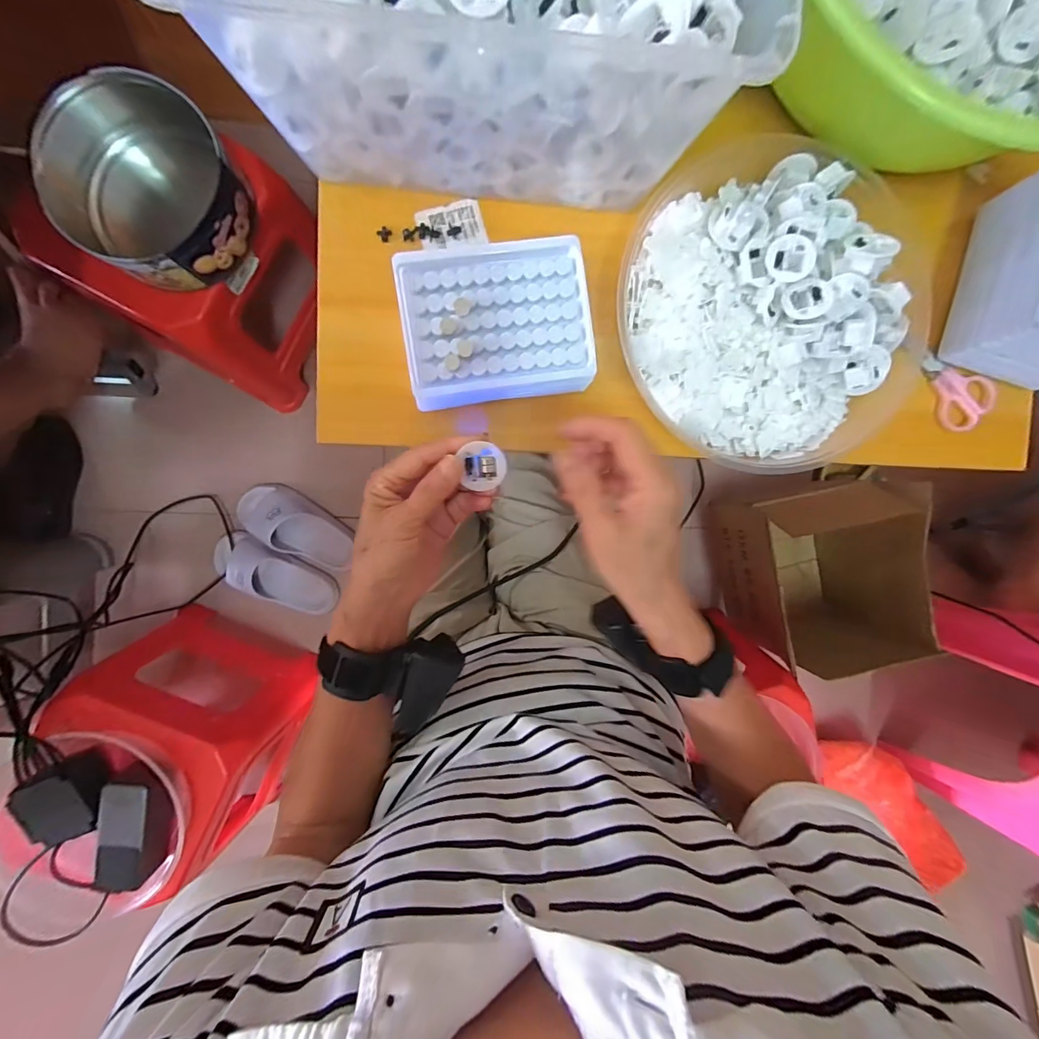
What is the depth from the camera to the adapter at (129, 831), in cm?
52.9
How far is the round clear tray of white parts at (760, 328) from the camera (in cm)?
32.7
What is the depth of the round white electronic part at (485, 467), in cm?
28.3
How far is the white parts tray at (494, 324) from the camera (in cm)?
32.3
